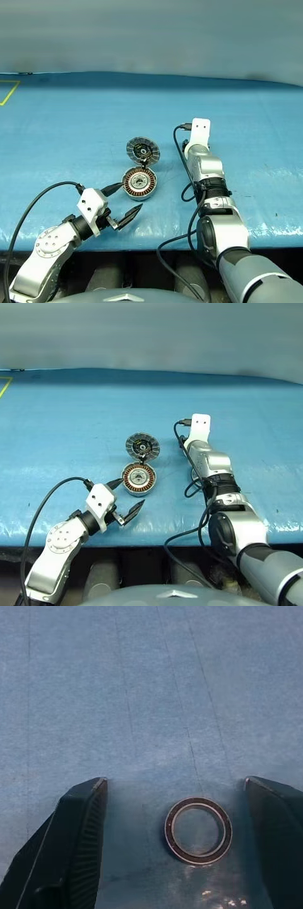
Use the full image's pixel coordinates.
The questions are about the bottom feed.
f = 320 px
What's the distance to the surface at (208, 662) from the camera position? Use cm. That's 13.2 centimetres.
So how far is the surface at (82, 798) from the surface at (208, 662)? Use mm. Roughly 83 millimetres in a straight line.
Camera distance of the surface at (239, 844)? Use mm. The surface at (239, 844) sits about 102 millimetres away.
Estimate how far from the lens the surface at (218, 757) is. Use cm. 11.4 centimetres, roughly.
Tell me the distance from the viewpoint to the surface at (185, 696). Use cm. 12.5 centimetres or so.
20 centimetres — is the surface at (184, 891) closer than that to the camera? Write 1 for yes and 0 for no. 1
